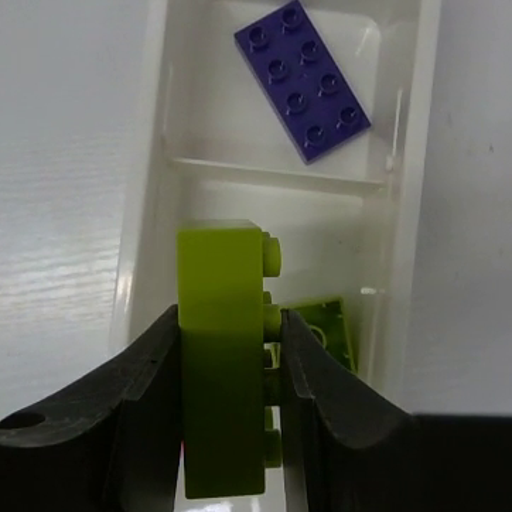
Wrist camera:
(1) camera-relative depth of the lime-green brick at (219, 287) versus the dark purple brick at (301, 79): closer or farther?
Solution: closer
(2) Hey, quick question: would the dark purple brick at (301, 79) be narrow enough for the gripper if the fingers open to 2 in?
Solution: yep
(3) To get the dark purple brick at (301, 79) over to the lime-green brick at (219, 287), would it have to go right or left in the image?
Solution: left
(4) Which way, up or down in the image, would the lime-green brick at (219, 287) have to slide to end up at the dark purple brick at (301, 79)?
Solution: up
